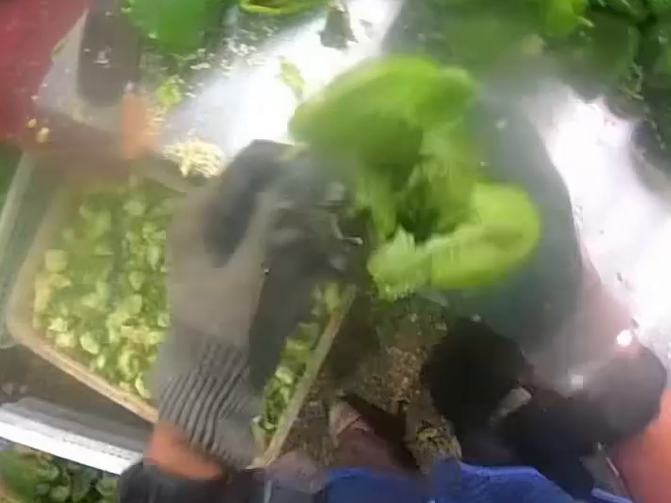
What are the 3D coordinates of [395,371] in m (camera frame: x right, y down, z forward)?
(0.117, 0.236, 1.126)

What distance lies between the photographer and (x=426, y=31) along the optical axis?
0.659m

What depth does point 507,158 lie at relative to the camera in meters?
0.258

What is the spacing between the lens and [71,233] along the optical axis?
930 mm

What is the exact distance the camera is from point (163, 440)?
251 millimetres

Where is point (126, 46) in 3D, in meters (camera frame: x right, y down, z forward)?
(-0.249, -0.250, 0.637)

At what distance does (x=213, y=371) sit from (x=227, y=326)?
2.2cm

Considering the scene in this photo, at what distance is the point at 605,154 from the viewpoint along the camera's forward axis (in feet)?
2.117

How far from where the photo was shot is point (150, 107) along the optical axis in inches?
25.09

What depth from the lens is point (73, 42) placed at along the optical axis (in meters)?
0.671

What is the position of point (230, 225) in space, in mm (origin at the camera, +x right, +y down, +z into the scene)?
(-43, -11, 238)

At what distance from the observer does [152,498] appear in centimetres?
24.2

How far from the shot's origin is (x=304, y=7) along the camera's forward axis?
657mm
